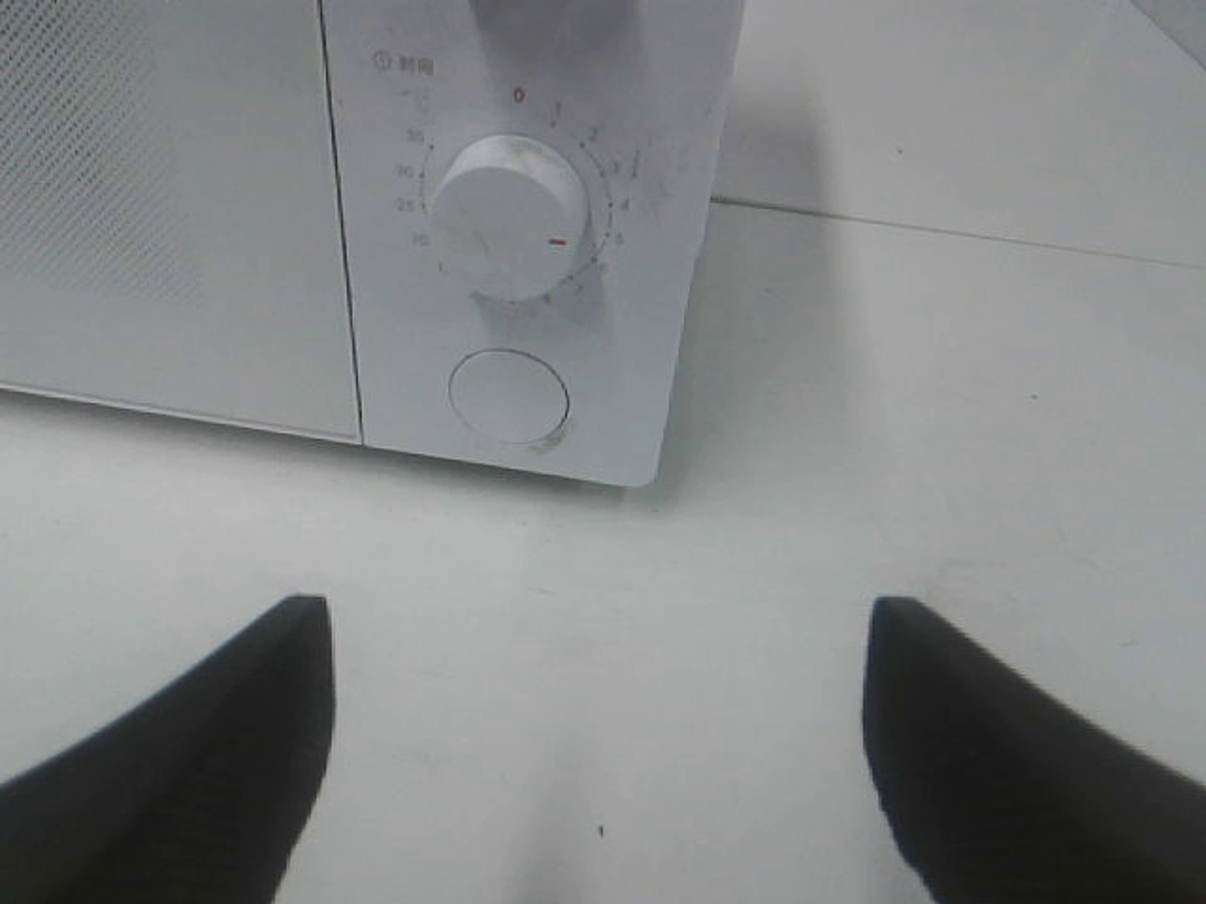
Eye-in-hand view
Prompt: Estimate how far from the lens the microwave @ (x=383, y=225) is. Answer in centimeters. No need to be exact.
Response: That's 25 cm.

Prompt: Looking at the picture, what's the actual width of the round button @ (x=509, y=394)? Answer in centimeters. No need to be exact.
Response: I'd say 4 cm.

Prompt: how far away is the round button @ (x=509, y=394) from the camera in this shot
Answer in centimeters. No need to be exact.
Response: That's 28 cm.

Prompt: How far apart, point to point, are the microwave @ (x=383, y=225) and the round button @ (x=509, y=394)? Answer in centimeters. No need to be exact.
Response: Close to 6 cm.

